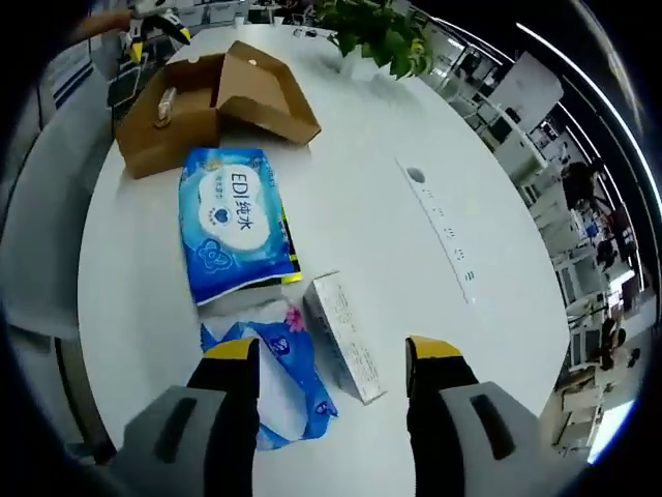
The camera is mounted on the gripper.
what depth is the spot at (x=335, y=340) at
Reply in plain English.
Judging by eye, the spot at (x=335, y=340) is 16.7 cm from the camera.

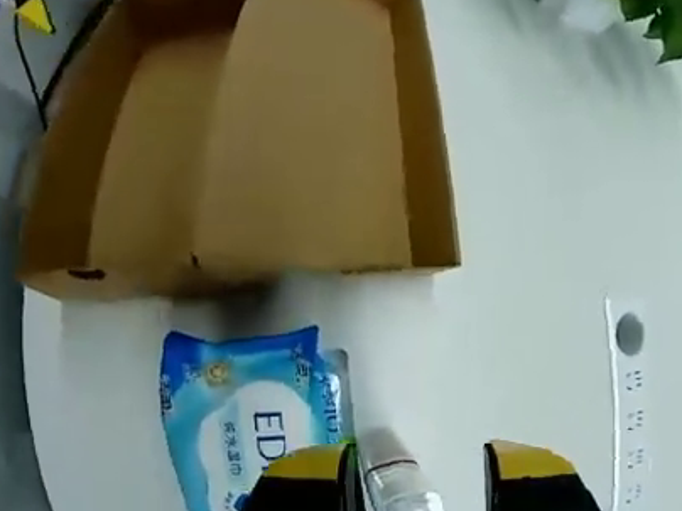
what depth is the spot at (x=436, y=356) at
Reply in plain English.
Judging by eye, the spot at (x=436, y=356) is 24.4 cm from the camera.

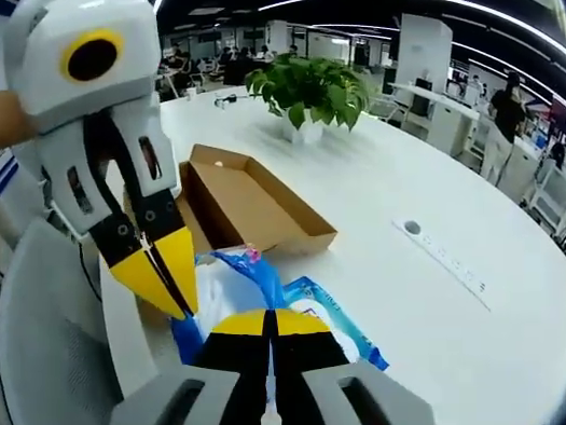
what depth is the spot at (x=181, y=124) at
Reply in plain English.
Judging by eye, the spot at (x=181, y=124) is 90.2 cm from the camera.

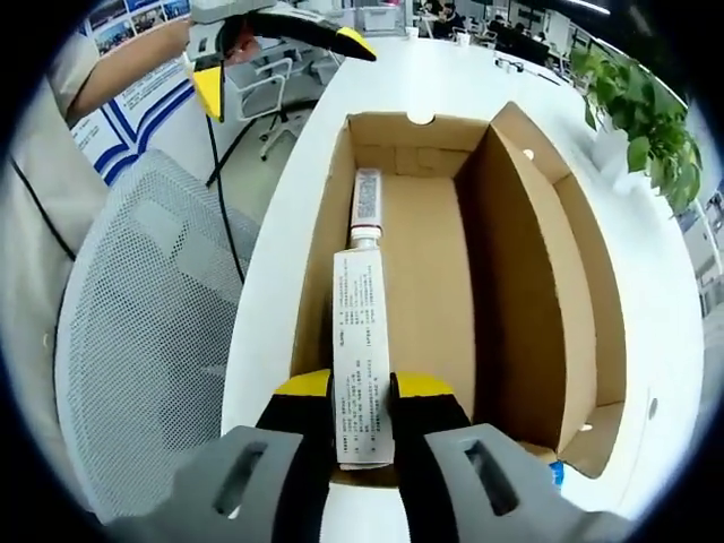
what depth is the spot at (x=190, y=362) at
Reply in plain English.
Judging by eye, the spot at (x=190, y=362) is 19.2 cm from the camera.

